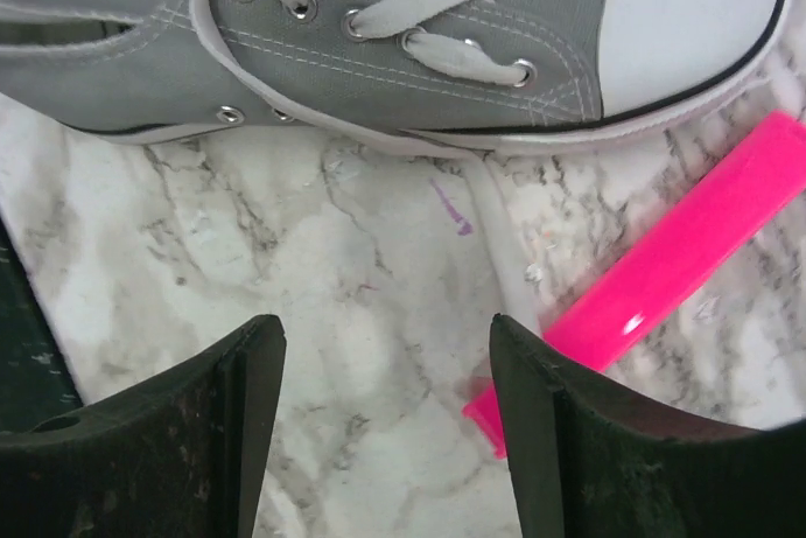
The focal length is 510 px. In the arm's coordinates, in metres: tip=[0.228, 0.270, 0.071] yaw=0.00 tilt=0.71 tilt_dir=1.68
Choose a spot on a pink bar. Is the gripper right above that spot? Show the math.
Pink bar: at (783, 155)
Where the gripper would land: (403, 282)
Gap right in the picture ≈ 0.130 m
Gap up in the picture ≈ 0.049 m
Picture right, in the arm's axes = (cos(yaw), sin(yaw)) = (cos(0.00), sin(0.00)) = (1.000, 0.000)
Picture up, in the arm's axes = (-sin(yaw), cos(yaw)) = (0.000, 1.000)
Move = gap right × picture right + gap up × picture up = 0.130 × (1.000, 0.000) + 0.049 × (0.000, 1.000) = (0.130, 0.049) m
Goal = tip + move = (0.228, 0.270) + (0.130, 0.049) = (0.358, 0.319) m
Length of the move = √(0.130² + 0.049²) = 0.139 m
Lined up (within 0.02 m)? 0.139 ≥ 0.02, so no
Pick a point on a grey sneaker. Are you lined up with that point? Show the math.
Grey sneaker: at (507, 64)
Where the gripper would land: (403, 282)
Gap right in the picture ≈ 0.035 m
Gap up in the picture ≈ 0.074 m
Picture right, in the arm's axes = (cos(yaw), sin(yaw)) = (cos(0.00), sin(0.00)) = (1.000, 0.000)
Picture up, in the arm's axes = (-sin(yaw), cos(yaw)) = (0.000, 1.000)
Move = gap right × picture right + gap up × picture up = 0.035 × (1.000, 0.000) + 0.074 × (0.000, 1.000) = (0.035, 0.074) m
Goal = tip + move = (0.228, 0.270) + (0.035, 0.074) = (0.263, 0.344) m
Length of the move = √(0.035² + 0.074²) = 0.082 m
Lined up (within 0.02 m)? 0.082 ≥ 0.02, so no
